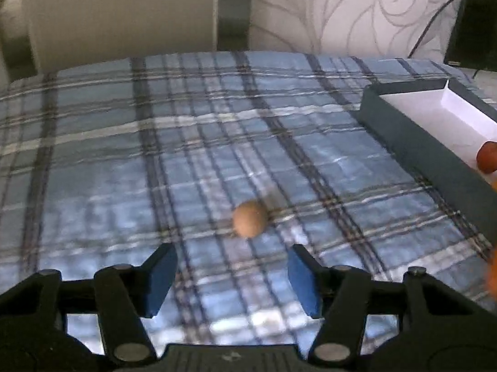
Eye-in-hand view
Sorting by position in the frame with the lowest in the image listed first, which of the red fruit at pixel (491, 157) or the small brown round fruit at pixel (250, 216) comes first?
The small brown round fruit

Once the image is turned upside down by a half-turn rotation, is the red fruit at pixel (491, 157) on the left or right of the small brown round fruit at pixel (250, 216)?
Left

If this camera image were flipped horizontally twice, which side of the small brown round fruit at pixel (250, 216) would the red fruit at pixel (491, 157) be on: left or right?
Right

